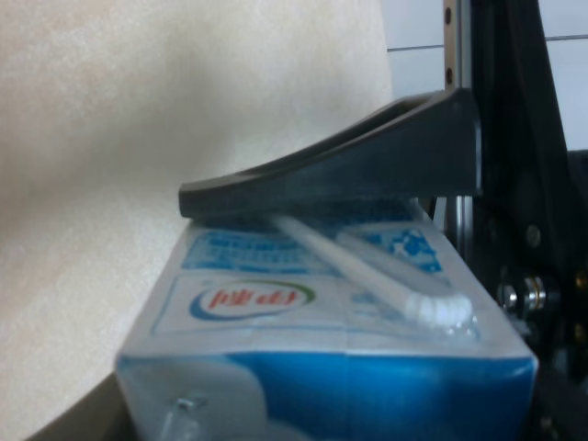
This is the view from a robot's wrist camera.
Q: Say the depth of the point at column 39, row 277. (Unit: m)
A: 0.297
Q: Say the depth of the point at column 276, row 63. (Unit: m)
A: 0.460
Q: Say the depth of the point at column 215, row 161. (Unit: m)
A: 0.407
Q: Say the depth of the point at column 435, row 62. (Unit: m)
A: 0.636
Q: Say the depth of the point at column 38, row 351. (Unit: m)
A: 0.302
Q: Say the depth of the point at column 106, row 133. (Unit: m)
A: 0.323
